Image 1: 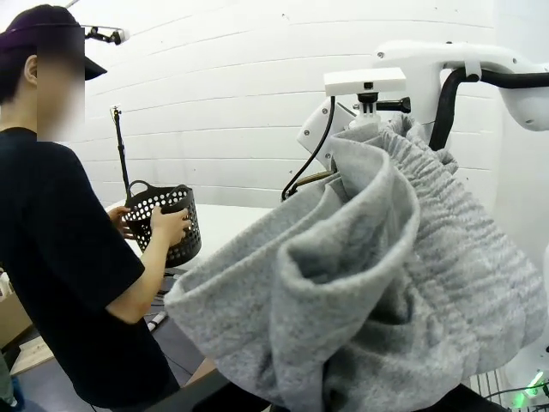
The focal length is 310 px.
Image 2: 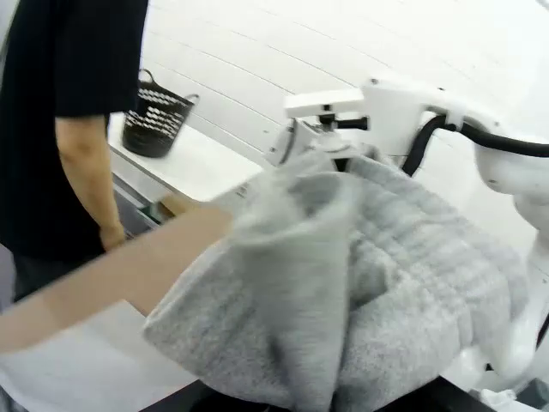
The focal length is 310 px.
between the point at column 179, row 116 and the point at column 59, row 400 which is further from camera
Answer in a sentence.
Of the point at column 179, row 116 and the point at column 59, row 400, the more distant from the viewpoint is the point at column 179, row 116.
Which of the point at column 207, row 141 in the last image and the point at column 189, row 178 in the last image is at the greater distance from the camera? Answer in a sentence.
Between the point at column 207, row 141 in the last image and the point at column 189, row 178 in the last image, the greater distance from the camera belongs to the point at column 207, row 141 in the last image.
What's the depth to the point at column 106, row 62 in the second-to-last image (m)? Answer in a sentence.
Seen from the camera, the point at column 106, row 62 in the second-to-last image lies at a depth of 2.1 m.
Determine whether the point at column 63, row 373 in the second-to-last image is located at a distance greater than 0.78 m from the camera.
yes
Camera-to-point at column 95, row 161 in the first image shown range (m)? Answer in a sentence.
From the lens, the point at column 95, row 161 in the first image shown is about 2.4 m away.
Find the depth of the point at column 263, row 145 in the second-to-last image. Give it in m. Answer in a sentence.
The distance from the camera to the point at column 263, row 145 in the second-to-last image is 1.9 m.
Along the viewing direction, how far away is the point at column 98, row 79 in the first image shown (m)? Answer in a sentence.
The camera is separated from the point at column 98, row 79 in the first image shown by 2.1 m.
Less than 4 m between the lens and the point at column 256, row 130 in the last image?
yes
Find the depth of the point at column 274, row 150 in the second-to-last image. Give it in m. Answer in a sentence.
The point at column 274, row 150 in the second-to-last image sits 1.9 m from the camera.
